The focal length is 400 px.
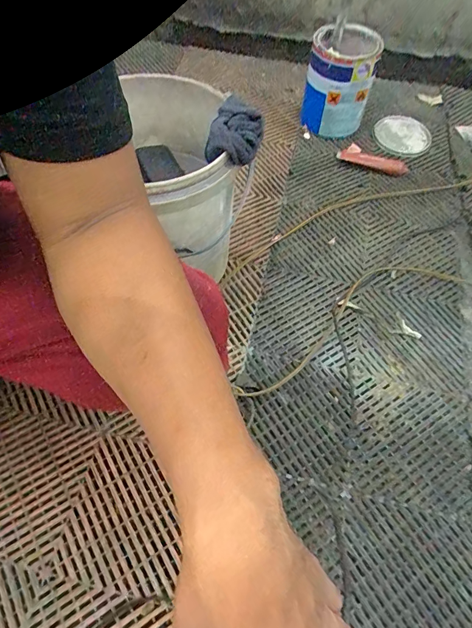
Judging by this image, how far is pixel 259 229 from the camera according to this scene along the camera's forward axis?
886 millimetres

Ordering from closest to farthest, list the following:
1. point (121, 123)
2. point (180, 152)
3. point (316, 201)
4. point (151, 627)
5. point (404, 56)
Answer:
point (121, 123) → point (151, 627) → point (180, 152) → point (316, 201) → point (404, 56)

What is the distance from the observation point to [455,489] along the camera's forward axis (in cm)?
63.0

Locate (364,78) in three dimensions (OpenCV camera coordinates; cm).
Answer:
(28.8, -53.2, 90.0)

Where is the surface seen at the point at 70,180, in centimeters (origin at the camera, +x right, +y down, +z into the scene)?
(-11.4, -9.2, 27.5)

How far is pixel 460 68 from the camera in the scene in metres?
1.173

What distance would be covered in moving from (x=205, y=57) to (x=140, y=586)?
4.290 feet

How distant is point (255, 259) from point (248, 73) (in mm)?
660

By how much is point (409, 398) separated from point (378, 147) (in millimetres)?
653

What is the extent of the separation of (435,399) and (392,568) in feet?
0.920

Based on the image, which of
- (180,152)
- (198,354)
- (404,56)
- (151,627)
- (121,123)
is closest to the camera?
(198,354)

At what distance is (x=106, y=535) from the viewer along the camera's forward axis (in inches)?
22.93

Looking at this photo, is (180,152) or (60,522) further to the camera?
(180,152)

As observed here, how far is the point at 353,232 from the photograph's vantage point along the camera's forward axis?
87.9 centimetres

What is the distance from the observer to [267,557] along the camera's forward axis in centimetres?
21.2

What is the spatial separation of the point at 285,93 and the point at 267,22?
290 mm

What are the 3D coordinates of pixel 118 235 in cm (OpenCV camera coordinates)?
(-8.3, -5.5, 28.1)

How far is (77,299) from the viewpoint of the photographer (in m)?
0.272

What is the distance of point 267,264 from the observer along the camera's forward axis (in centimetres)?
83.5

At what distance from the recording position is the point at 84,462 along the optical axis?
63.4 centimetres

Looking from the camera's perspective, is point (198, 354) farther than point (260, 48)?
No

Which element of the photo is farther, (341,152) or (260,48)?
(260,48)

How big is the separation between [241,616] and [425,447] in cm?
55.5
